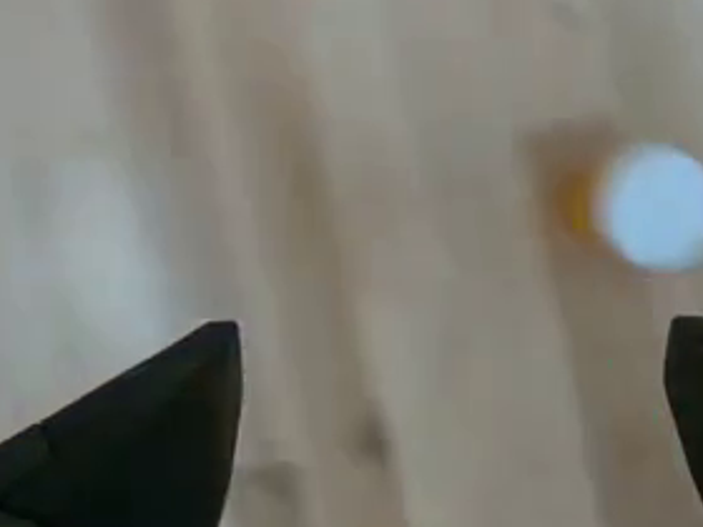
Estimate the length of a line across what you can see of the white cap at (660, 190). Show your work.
Real size ≈ 4.7 cm
Opposite edges: (660, 146), (660, 269)
Apparent size = 269 − 146 = 123 px
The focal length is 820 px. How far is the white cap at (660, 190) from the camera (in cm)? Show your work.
Distance = focal length × real size ÷ apparent size = 820 × 4.7 ÷ 123 = 31.3 cm
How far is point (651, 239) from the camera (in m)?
0.310
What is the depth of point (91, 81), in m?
0.350
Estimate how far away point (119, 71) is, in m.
0.351
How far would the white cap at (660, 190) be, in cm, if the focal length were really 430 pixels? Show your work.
Distance = focal length × real size ÷ apparent size = 430 × 4.7 ÷ 123 = 16.4 cm
